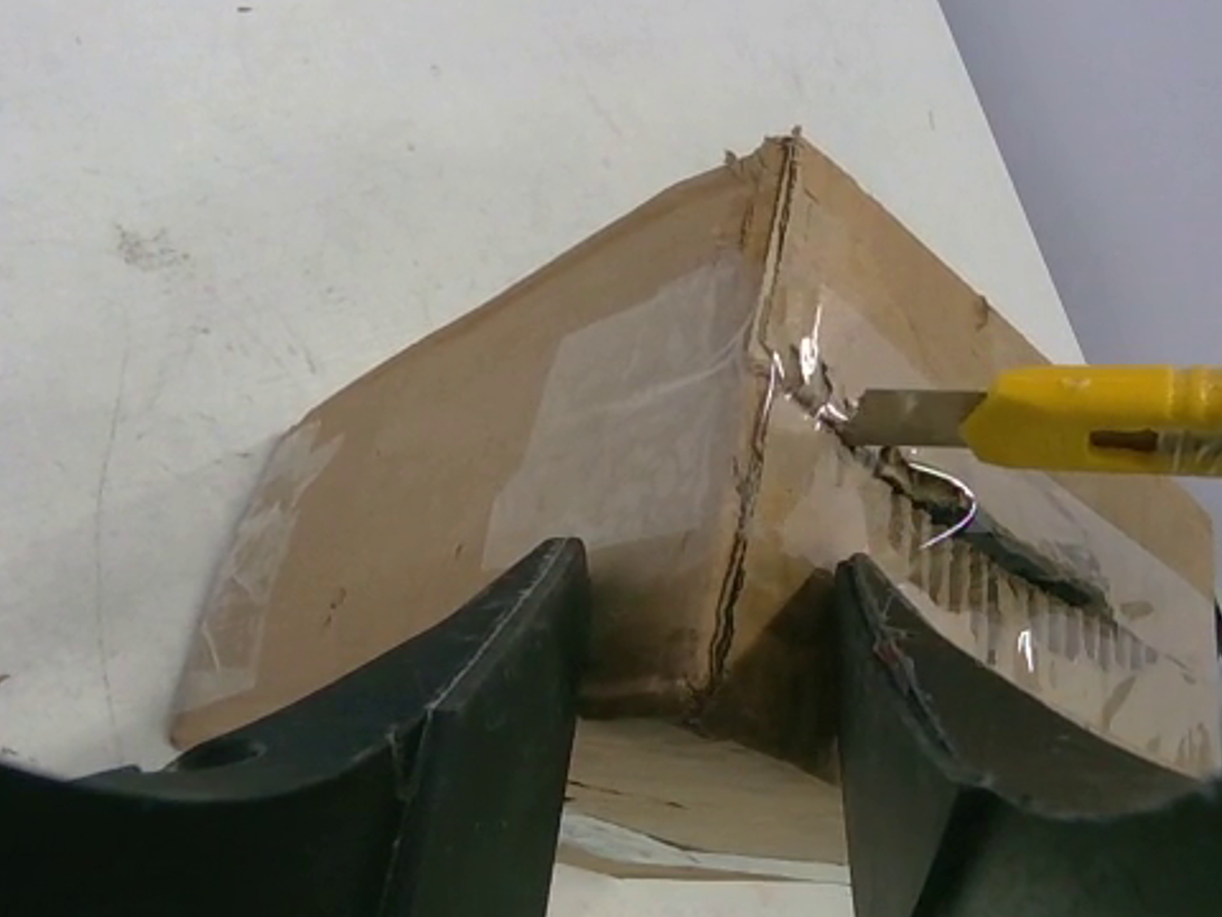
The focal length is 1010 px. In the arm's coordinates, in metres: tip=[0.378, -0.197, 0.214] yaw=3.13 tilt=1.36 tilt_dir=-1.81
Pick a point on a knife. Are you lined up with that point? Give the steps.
Knife: pixel (1205, 416)
Spot straight below the gripper: (704, 572)
Offset right in the picture ≈ 0.021 m
Offset up in the picture ≈ 0.011 m
Picture right, in the arm's axes = (cos(yaw), sin(yaw)) = (cos(3.13), sin(3.13)) = (-1.000, 0.012)
Picture up, in the arm's axes = (-sin(yaw), cos(yaw)) = (-0.012, -1.000)
Move = offset right × picture right + offset up × picture up = 0.021 × (-1.000, 0.012) + 0.011 × (-0.012, -1.000) = (-0.021, -0.011) m
Goal = tip + move = (0.378, -0.197) + (-0.021, -0.011) = (0.357, -0.208) m
Length of the move = √((-0.021)² + (-0.011)²) = 0.024 m
Lined up (within 0.02 m)? 0.024 ≥ 0.02, so no
